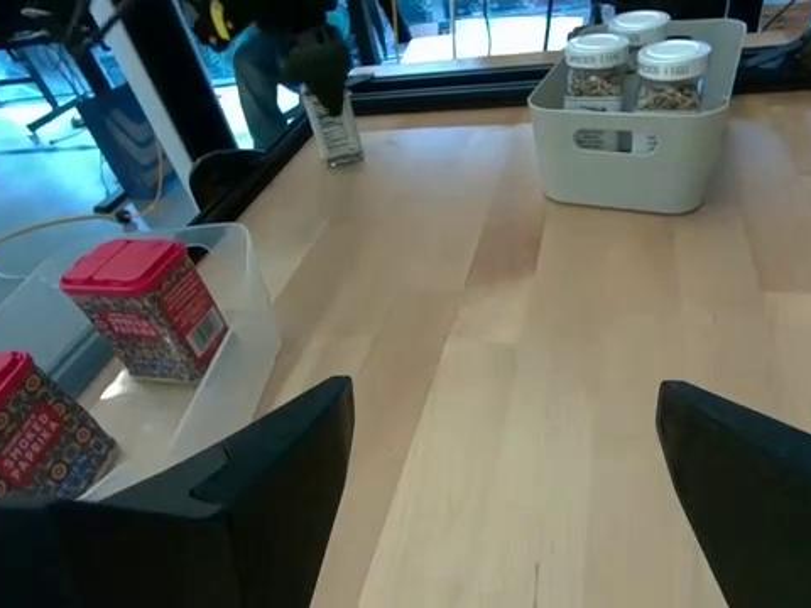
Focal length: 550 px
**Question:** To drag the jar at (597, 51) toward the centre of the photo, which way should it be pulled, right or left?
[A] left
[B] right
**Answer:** A

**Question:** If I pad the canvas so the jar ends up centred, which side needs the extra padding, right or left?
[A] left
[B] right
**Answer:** B

